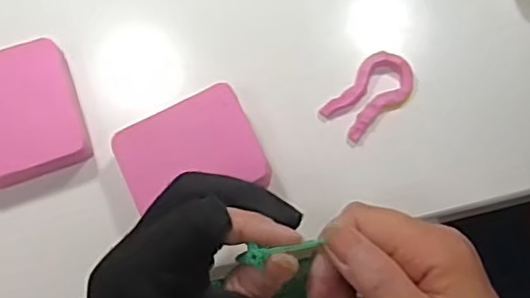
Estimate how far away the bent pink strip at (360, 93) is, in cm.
35.8
